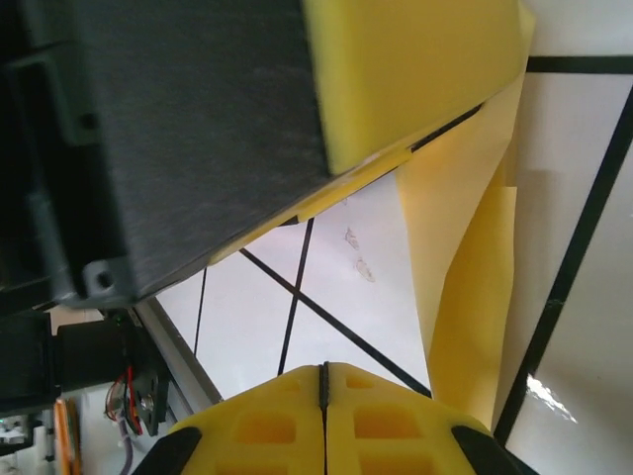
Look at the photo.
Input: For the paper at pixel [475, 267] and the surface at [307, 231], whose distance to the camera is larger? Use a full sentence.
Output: For the paper at pixel [475, 267] versus the surface at [307, 231], the deeper object is the surface at [307, 231].
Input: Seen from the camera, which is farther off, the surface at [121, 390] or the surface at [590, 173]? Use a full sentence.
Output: Of the surface at [121, 390] and the surface at [590, 173], the more remote from the camera is the surface at [121, 390].
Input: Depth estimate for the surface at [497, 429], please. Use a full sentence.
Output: Seen from the camera, the surface at [497, 429] lies at a depth of 10.8 centimeters.
